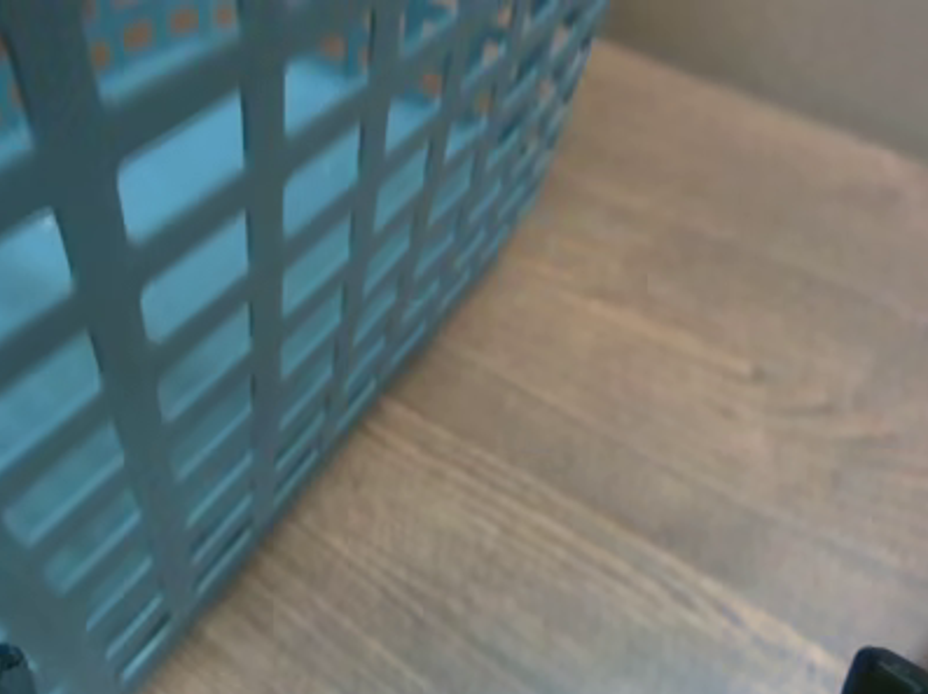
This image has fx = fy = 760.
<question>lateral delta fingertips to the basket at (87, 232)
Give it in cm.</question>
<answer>Just about 4.5 cm left.</answer>
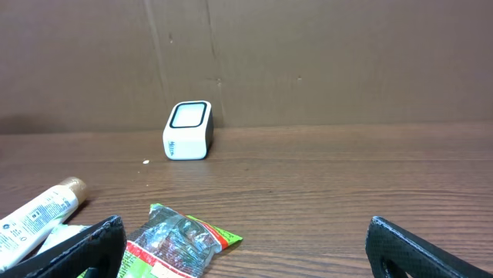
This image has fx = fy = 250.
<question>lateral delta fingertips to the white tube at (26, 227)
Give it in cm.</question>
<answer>Just about 28.8 cm left.</answer>
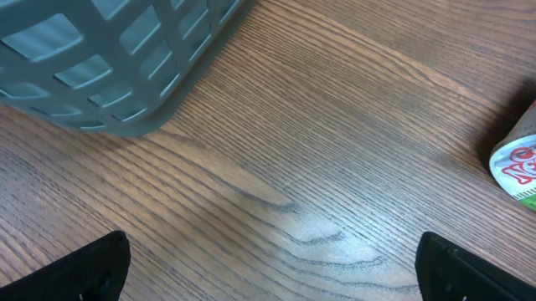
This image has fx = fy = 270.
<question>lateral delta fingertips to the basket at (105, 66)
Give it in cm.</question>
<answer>Just about 7.6 cm left.</answer>
